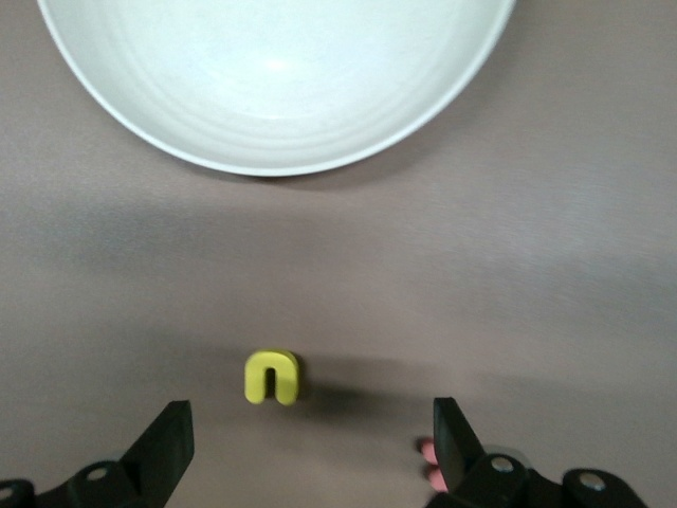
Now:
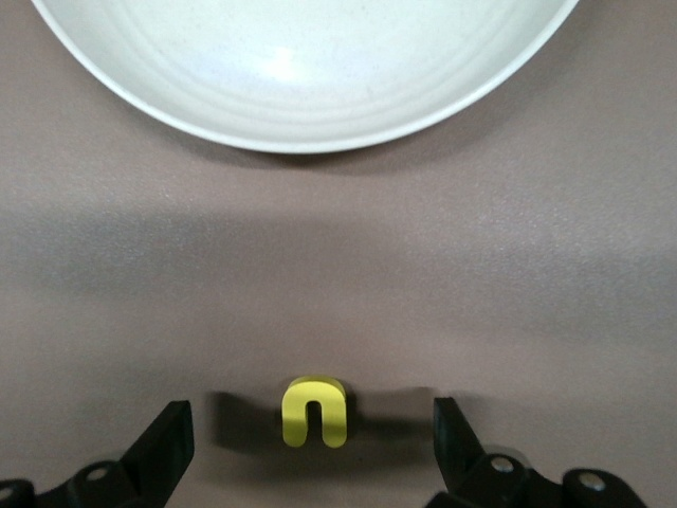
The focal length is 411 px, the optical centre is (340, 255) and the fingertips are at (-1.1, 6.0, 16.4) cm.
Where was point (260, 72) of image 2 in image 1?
[237, 105]
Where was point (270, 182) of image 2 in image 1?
[243, 193]
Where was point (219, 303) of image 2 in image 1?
[199, 287]
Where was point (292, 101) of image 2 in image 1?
[262, 130]
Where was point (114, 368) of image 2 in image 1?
[113, 336]
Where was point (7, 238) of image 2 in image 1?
[30, 229]
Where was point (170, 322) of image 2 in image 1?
[160, 301]
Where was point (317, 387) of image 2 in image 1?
[274, 357]
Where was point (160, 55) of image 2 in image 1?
[157, 88]
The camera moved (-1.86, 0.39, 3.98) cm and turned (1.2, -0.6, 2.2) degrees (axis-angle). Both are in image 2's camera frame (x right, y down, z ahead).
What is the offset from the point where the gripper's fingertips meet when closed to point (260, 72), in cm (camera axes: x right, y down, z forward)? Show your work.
Match in image 1: (237, 105)
Lens distortion: small
With the camera's turn undone = (237, 105) rotated by (-1.2, 0.6, -2.2) degrees = (237, 119)
Shift in y = 119 - 72 = 47 px
Pixels from centre = 119 - 255 = -136 px
Depth = (focal length * move down - pixels from centre * move ahead) / shift = (411 * 0.39 - (-136) * 3.98) / 47 = (160.29 - (-541.28)) / 47 = 701.57 / 47 = 14.9 cm
Right of the camera = (x - centre x) * depth / focal length = (260 - 340) * 14.9 / 411 = -2.9 cm
Down from the camera = (y - centre y) * depth / focal length = (72 - 255) * 14.9 / 411 = -6.6 cm
From the fingertips = (right, down, depth) - fingertips = (-2.9, -6.6, 14.9) - (-1.1, 6.0, 16.4) = (-1.8, -12.6, -1.5) cm
Would closing now pinch that exact spot? no
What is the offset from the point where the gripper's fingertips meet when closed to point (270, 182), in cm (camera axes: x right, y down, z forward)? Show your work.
Match in image 1: (243, 193)
Lens distortion: small
With the camera's turn undone = (243, 193) rotated by (-1.2, 0.6, -2.2) degrees = (246, 206)
Shift in x = 246 - 270 = -24 px
Pixels from centre = 246 - 340 = -94 px
Depth = (focal length * move right - pixels from centre * move ahead) / shift = (411 * (-1.86) - (-94) * 3.98) / (-24) = (-764.46 - (-374.12)) / (-24) = -390.34 / (-24) = 16.3 cm
Right of the camera = (x - centre x) * depth / focal length = (270 - 340) * 16.3 / 411 = -2.8 cm
Down from the camera = (y - centre y) * depth / focal length = (182 - 255) * 16.3 / 411 = -2.9 cm
From the fingertips = (right, down, depth) - fingertips = (-2.8, -2.9, 16.3) - (-1.1, 6.0, 16.4) = (-1.7, -8.9, -0.1) cm
Would closing now pinch that exact spot? no
